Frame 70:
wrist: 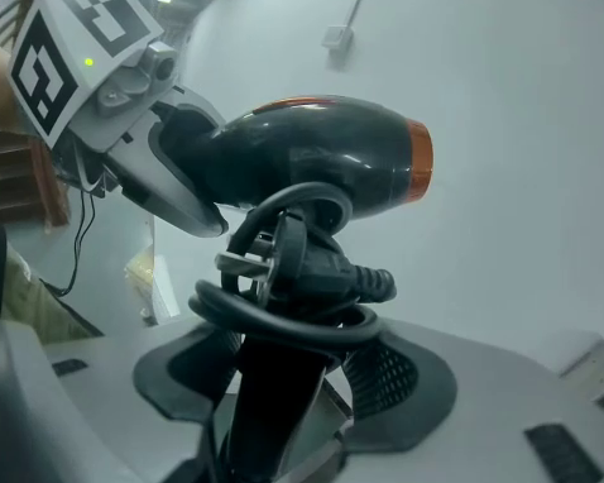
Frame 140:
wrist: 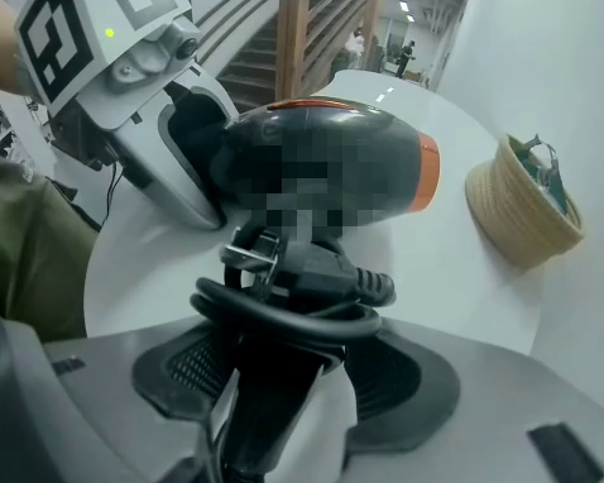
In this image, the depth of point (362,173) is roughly 105 mm.
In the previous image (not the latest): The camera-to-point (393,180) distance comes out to 106 mm.
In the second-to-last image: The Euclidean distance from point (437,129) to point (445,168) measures 105 mm.
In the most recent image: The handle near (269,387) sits 91 mm from the camera.
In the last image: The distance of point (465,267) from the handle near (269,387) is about 187 mm.
